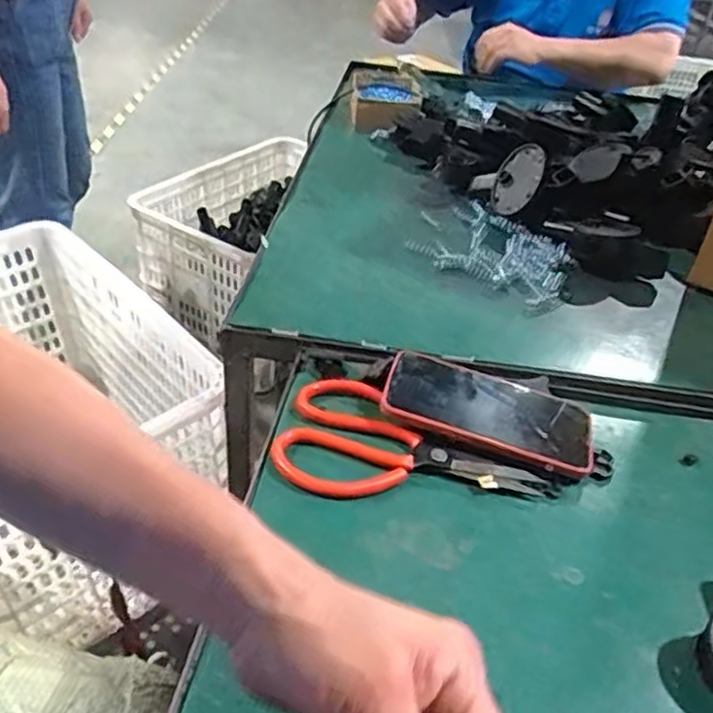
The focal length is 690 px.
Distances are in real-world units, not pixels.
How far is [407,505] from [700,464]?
0.763 ft

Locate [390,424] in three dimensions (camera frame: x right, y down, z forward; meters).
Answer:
(0.026, 0.051, 0.519)

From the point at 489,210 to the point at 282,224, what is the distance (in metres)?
0.251

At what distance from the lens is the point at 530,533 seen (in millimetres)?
470

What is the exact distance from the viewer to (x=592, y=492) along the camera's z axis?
0.501m

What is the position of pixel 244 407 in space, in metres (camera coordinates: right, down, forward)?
(-0.104, 0.047, 0.644)

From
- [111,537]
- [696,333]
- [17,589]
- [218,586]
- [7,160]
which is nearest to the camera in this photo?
[218,586]

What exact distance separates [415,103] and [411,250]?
35.4cm

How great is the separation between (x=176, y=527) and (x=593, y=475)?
0.334 metres

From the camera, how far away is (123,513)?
0.966 ft

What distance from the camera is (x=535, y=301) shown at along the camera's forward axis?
701 millimetres

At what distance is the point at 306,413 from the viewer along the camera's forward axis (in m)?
0.531

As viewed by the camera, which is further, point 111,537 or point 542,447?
point 542,447

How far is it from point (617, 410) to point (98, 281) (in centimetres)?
93.6

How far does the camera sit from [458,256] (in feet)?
2.450

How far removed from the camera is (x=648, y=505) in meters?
0.494

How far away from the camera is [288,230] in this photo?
30.02 inches

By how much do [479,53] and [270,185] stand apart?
2.648 ft

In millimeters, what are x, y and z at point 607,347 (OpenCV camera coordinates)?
(237, -9, 653)

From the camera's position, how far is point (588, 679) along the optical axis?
39.3 centimetres

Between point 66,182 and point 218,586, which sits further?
point 66,182

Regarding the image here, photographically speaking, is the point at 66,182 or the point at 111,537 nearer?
the point at 111,537

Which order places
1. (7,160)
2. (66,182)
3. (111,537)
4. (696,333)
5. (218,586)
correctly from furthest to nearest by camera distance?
(66,182) → (7,160) → (696,333) → (111,537) → (218,586)
